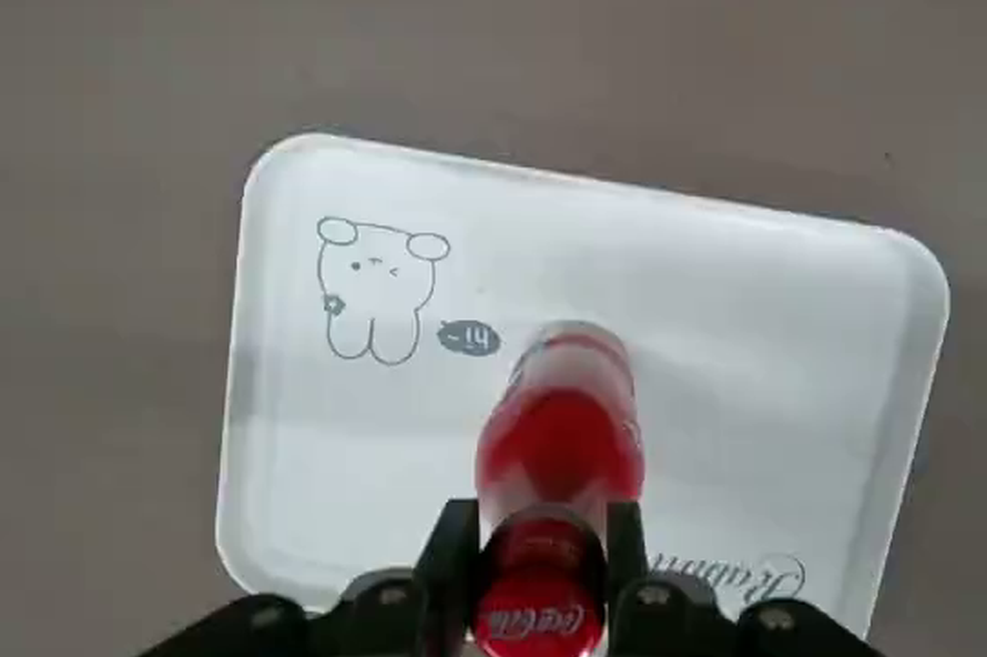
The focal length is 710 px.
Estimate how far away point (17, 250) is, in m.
0.322
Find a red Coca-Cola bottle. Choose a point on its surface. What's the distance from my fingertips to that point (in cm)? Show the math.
Where the fingertips would meet: at (544, 537), depth ~ 15.6 cm
Red Coca-Cola bottle: at (561, 454), depth ~ 18.7 cm
Ahead = object depth - fingertip depth = 18.7 - 15.6 = 3.1 cm
Right of the fingertips ~ 0.3 cm
Down from the fingertips ~ -1.2 cm
Total distance = sqrt(ahead**2 + right**2 + down**2) = sqrt(3.1**2 + 0.3**2 + (-1.2)**2) = 3.3 cm
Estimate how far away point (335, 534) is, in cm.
33.7
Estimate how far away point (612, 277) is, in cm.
31.2
